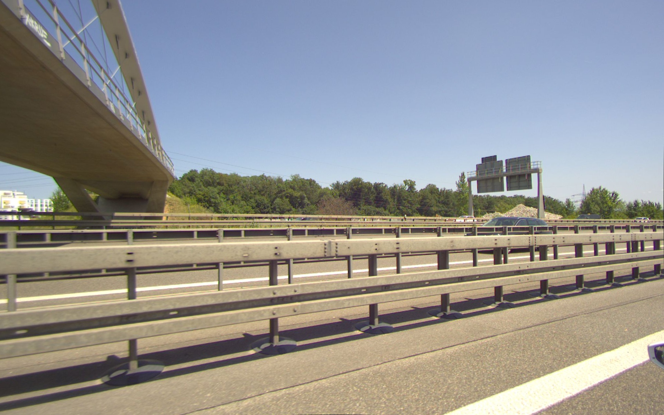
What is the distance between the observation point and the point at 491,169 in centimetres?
5546

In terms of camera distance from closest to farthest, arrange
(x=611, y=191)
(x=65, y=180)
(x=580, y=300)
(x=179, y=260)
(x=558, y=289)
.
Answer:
(x=179, y=260) → (x=580, y=300) → (x=558, y=289) → (x=65, y=180) → (x=611, y=191)

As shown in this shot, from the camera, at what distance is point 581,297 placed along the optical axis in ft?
20.3

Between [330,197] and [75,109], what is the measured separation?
19.8 m

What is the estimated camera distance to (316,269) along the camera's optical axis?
871 cm

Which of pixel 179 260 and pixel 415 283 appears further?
pixel 415 283

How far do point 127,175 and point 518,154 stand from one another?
52.2 meters

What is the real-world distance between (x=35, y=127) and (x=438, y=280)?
21.7 m

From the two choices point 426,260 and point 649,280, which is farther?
point 426,260

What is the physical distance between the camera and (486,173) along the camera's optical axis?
55382 mm

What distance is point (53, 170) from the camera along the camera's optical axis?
3279 centimetres

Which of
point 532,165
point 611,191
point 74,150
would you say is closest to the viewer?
point 74,150

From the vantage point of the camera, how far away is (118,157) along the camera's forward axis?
1052 inches

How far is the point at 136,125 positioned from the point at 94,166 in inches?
587

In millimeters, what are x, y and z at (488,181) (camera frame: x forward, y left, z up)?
(56107, -25362, 4609)

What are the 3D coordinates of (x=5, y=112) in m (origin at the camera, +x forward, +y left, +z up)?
(14.82, 14.31, 4.09)

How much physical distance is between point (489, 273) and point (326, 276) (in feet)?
12.4

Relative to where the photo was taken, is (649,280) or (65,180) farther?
(65,180)

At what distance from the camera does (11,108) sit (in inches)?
558

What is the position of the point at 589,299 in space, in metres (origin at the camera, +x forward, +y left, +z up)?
(5.95, -4.45, -1.51)

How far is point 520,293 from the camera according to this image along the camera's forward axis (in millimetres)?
6371

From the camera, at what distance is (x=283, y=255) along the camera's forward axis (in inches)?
142

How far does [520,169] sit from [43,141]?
53565mm
